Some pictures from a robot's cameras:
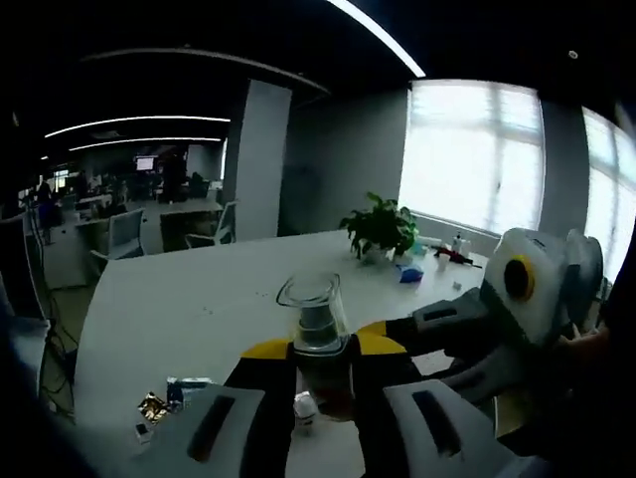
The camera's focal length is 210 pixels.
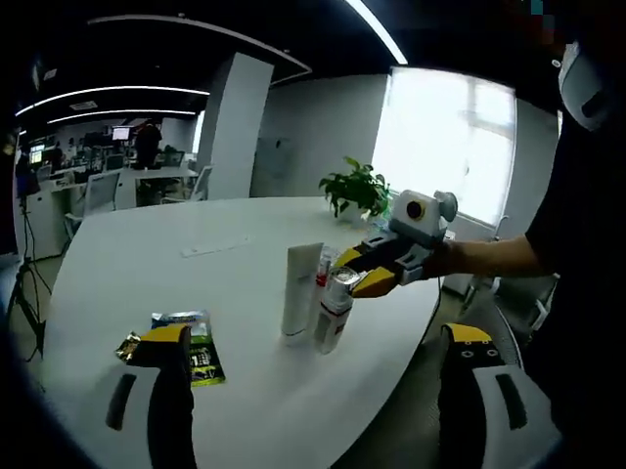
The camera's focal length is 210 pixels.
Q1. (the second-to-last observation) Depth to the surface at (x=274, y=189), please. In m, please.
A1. Approximately 3.13 m

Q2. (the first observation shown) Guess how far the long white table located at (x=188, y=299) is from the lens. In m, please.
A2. Approximately 0.59 m

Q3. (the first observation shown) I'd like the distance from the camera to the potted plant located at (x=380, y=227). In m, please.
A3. Approximately 1.01 m

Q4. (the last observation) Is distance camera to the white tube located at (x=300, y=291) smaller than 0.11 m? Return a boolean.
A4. False

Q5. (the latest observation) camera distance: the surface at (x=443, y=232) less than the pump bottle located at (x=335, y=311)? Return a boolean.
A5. False

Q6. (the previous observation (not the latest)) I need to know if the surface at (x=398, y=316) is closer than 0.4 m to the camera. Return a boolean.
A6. False

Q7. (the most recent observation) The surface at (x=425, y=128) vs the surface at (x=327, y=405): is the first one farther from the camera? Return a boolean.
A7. True

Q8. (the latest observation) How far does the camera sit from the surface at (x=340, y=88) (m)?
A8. Approximately 2.64 m

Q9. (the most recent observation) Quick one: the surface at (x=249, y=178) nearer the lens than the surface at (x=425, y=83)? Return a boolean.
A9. False

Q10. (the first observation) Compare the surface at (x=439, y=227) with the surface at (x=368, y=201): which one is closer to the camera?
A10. The surface at (x=439, y=227)

